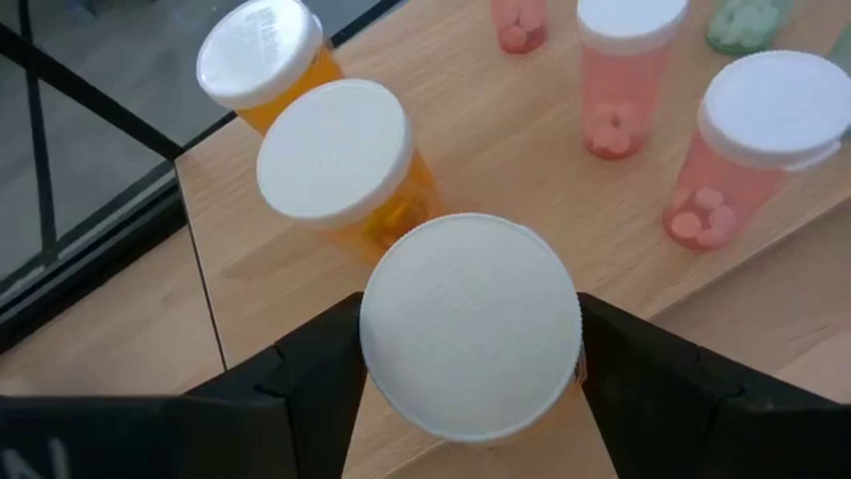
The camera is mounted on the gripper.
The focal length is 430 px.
Q1. Could you check if the small pink bottle @ column 775, row 107 is to the left or right of the smooth white cap @ column 335, row 157 in this image?
A1. Right.

Q2. Looking at the gripper camera image, is the smooth white cap @ column 335, row 157 narrower than 20 millimetres? Reply YES or NO.
A2. NO.

